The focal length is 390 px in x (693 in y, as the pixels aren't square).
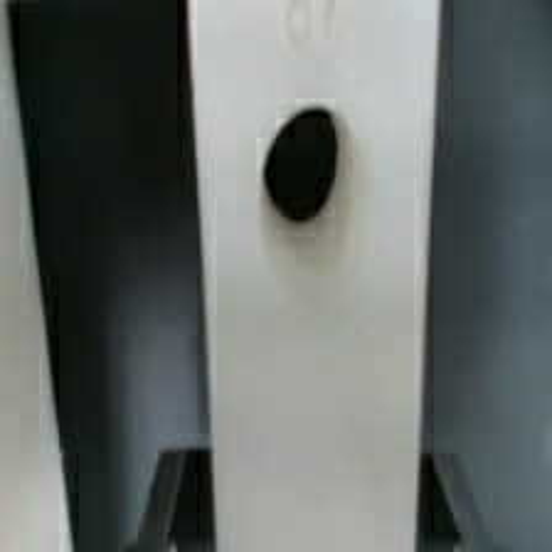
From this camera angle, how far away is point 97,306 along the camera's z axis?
0.102 meters

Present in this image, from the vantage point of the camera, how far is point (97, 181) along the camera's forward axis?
0.097 m

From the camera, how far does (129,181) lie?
0.097 metres

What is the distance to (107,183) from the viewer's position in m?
0.097

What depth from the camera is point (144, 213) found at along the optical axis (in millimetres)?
99

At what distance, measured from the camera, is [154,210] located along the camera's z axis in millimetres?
98

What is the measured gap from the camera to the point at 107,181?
0.319 ft
